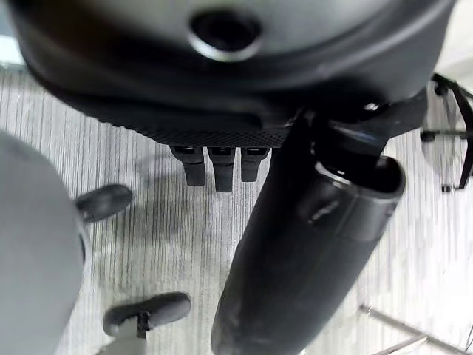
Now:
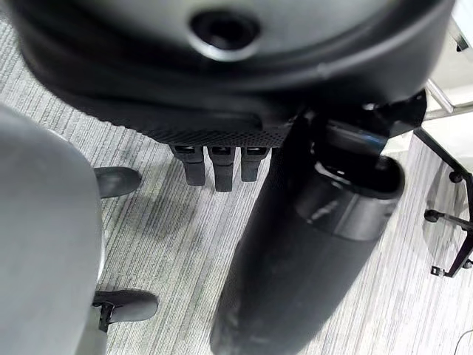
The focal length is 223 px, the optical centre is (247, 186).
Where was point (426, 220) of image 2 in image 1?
[423, 141]
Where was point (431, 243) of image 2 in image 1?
[434, 164]
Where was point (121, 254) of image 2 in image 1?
[139, 265]
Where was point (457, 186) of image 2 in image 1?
[445, 100]
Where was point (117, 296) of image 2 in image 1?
[149, 303]
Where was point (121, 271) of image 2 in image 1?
[144, 281]
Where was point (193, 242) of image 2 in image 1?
[203, 235]
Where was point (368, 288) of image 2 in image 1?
hidden
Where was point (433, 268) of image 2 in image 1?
[443, 187]
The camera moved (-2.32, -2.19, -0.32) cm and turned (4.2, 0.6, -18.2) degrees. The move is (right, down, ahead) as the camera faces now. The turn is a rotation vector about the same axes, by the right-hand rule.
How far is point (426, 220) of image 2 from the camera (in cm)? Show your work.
In image 1: (423, 141)
Lens distortion: small
With the camera's turn undone = (423, 141) rotated by (-4.2, -0.6, 18.2) degrees = (421, 214)
Disparity in y = 214 - 220 = -6 px, too small to triangulate
Estimated depth ≈ 105.5 cm
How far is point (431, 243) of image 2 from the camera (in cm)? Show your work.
In image 1: (434, 164)
Lens distortion: small
With the camera's turn undone = (434, 164) rotated by (-4.2, -0.6, 18.2) degrees = (426, 239)
Disparity in x = 426 - 431 = -5 px, too small to triangulate
Estimated depth ≈ 107.2 cm
